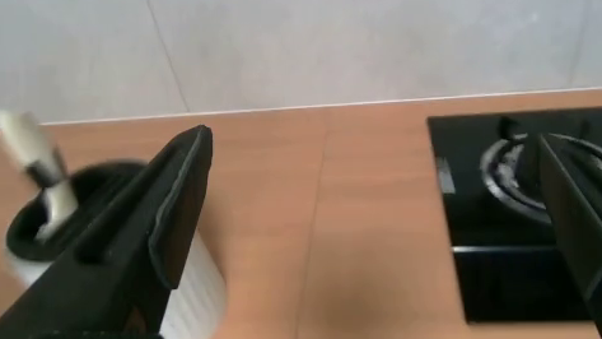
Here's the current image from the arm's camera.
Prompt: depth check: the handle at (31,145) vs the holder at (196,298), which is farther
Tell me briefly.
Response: The holder.

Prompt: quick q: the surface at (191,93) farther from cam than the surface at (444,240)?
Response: yes

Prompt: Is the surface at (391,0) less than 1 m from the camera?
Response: yes

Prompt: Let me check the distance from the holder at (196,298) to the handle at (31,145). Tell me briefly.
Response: Around 0.224 m, point to point.

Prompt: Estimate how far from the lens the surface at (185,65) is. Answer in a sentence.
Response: Its depth is about 0.843 m.

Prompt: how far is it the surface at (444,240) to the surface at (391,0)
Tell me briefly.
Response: About 0.417 m apart.

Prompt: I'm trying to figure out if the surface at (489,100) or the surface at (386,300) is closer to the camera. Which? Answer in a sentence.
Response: The surface at (386,300) is nearer.

